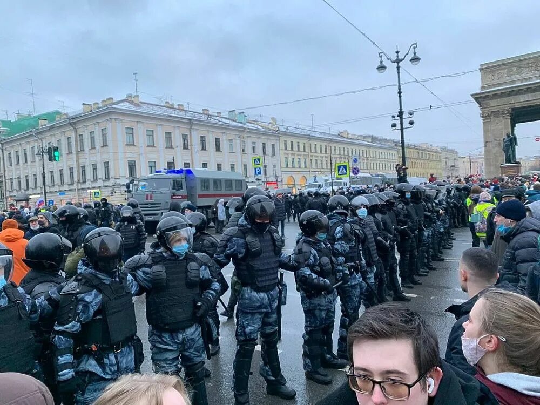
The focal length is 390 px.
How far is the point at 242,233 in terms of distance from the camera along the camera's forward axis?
4.30 meters

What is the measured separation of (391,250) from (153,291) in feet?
16.1

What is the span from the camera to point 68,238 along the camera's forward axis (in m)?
8.09

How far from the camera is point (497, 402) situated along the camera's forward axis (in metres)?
1.60

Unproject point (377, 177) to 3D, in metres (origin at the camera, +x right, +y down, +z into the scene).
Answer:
(13.57, -3.11, 49.75)

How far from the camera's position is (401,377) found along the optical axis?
1.36 metres

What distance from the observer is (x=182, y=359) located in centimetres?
355

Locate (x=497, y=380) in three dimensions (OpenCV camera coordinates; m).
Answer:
(1.00, 0.78, 1.72)

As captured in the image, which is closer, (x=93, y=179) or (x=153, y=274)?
(x=153, y=274)

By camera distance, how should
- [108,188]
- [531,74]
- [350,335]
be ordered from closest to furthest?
[350,335] → [531,74] → [108,188]

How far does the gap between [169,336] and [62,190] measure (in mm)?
46371

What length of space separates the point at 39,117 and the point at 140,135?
24.1 m

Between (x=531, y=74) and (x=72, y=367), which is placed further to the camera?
(x=531, y=74)

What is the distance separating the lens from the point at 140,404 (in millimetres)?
1189

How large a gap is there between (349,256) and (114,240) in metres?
3.34

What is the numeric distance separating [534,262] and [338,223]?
2448 millimetres

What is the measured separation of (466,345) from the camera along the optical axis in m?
1.94

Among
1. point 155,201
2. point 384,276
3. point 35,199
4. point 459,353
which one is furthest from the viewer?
point 35,199

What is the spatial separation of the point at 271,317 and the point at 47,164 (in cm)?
4944

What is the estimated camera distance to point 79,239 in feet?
23.9

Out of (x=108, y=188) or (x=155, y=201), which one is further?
(x=108, y=188)

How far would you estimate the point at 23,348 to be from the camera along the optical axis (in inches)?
110

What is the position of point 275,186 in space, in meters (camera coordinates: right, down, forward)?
(0.67, -1.96, 46.69)
